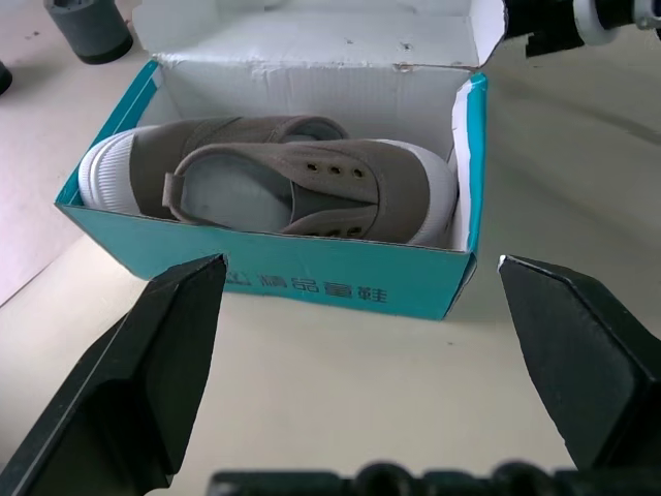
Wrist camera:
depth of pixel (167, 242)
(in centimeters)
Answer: approx. 20.2 centimeters
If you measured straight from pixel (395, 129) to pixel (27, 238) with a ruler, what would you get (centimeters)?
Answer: approx. 25.8 centimeters
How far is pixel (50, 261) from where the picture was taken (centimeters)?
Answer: approx. 26.5 centimeters
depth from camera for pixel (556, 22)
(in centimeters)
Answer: approx. 24.7 centimeters
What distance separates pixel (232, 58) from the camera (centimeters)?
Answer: approx. 25.3 centimeters
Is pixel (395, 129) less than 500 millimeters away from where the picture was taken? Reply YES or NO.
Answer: YES
